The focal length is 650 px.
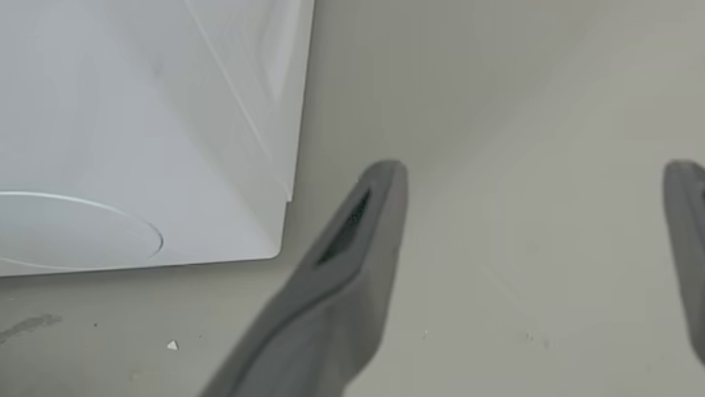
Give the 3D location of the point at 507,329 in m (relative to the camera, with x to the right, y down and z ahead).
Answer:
(0.105, 0.090, 0.445)

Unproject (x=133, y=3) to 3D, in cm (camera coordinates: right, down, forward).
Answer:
(-8.7, -8.0, 28.8)

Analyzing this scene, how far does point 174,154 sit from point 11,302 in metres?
0.240

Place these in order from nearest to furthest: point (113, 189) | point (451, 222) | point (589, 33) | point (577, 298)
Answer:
point (113, 189) < point (577, 298) < point (451, 222) < point (589, 33)

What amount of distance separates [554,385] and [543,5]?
1.141 feet

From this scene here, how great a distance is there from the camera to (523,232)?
0.476 meters

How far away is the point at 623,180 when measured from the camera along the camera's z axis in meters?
0.479

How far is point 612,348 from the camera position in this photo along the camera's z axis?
1.387 feet

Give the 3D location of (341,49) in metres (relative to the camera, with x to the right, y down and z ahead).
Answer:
(-0.010, -0.134, 0.597)

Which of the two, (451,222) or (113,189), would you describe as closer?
(113,189)

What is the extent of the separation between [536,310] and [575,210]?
0.085 meters

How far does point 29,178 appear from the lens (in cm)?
38.1

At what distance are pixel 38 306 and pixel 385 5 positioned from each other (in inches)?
14.26

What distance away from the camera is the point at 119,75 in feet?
0.988

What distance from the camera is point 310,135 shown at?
1.826ft

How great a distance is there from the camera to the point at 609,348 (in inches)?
16.66

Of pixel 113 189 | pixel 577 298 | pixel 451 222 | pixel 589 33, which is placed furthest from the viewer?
pixel 589 33

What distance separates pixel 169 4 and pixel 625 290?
335 mm

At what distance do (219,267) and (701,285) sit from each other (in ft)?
1.475

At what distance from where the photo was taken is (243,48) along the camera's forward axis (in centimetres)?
41.7

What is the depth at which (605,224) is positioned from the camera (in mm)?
465

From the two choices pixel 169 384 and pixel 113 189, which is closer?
pixel 113 189

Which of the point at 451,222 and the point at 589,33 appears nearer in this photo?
the point at 451,222
